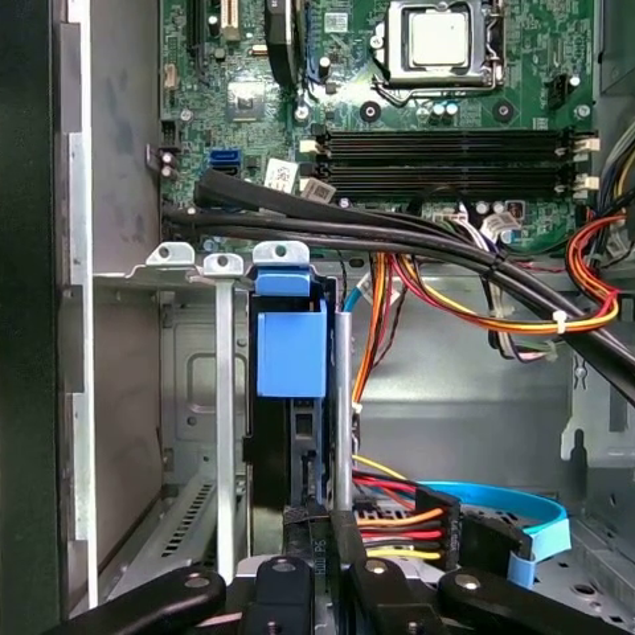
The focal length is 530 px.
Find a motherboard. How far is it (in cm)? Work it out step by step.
Pixel: (384, 99)
Edge pixels: (163, 125), (593, 125)
Apparent size = 593 - 163 = 430 px
Physical size ~ 24.4 cm
Distance from the camera = focal length * physical size / apparent size = 530 * 24.4 / 430 = 30.1 cm
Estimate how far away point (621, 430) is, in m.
0.25
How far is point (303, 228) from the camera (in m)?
0.23
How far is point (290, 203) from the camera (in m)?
0.23
